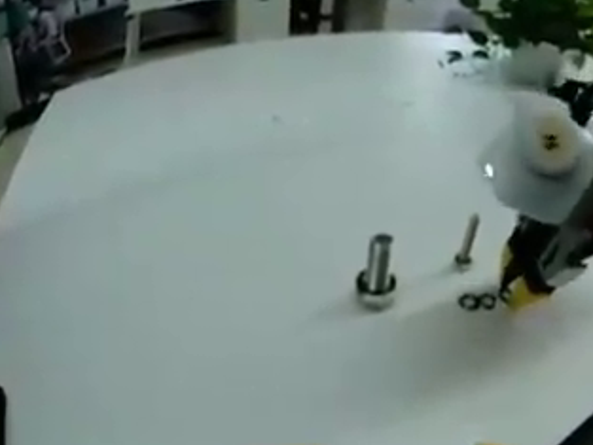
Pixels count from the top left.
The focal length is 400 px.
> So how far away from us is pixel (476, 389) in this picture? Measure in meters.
0.264 m
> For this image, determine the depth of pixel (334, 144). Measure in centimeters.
57.2 cm
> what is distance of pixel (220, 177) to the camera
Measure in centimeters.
51.6 cm
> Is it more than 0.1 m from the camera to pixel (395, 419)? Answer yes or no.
yes
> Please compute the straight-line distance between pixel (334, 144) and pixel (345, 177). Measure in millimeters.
90 mm
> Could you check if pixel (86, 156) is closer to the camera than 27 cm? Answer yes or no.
no
